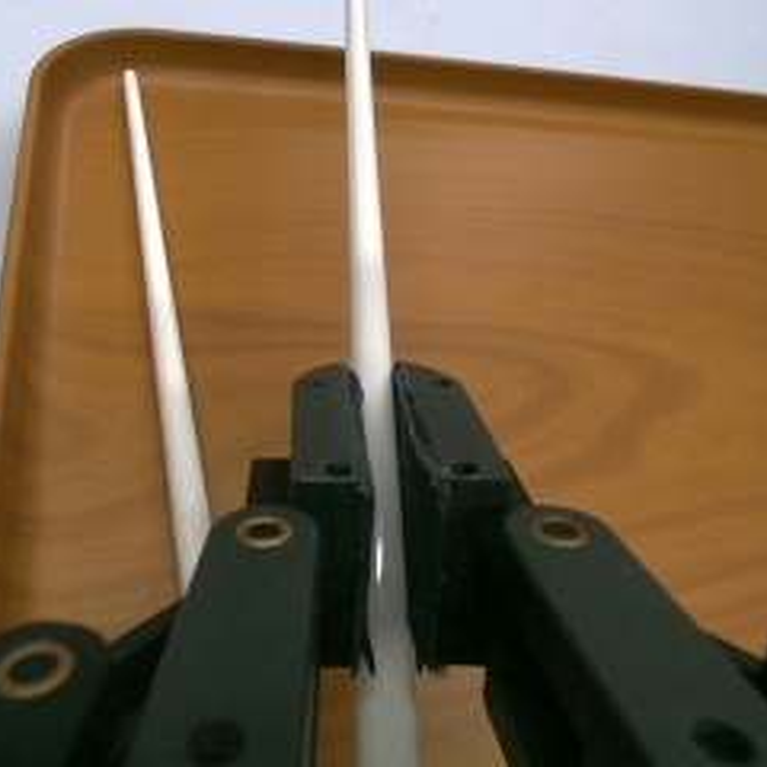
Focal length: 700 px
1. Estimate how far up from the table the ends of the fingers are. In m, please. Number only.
0.025
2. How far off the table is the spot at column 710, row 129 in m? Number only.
0.000
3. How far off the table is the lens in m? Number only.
0.115
